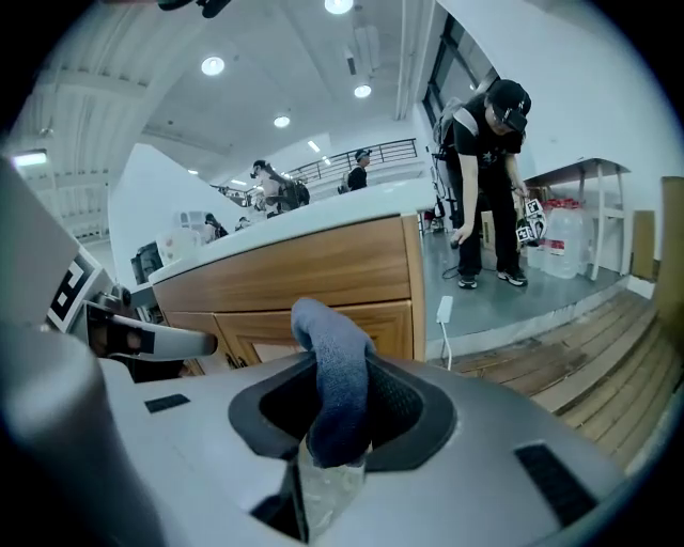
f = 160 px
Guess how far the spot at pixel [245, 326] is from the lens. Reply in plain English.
The spot at pixel [245, 326] lies at roughly 19.7 cm from the camera.

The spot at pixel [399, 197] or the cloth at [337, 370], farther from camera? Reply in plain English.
Between the spot at pixel [399, 197] and the cloth at [337, 370], the more distant from the lens is the spot at pixel [399, 197].

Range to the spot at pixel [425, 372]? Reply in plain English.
In camera coordinates, the spot at pixel [425, 372] has a depth of 6.8 cm.

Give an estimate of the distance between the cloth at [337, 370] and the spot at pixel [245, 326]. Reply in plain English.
The Euclidean distance from the cloth at [337, 370] to the spot at pixel [245, 326] measures 17.4 cm.

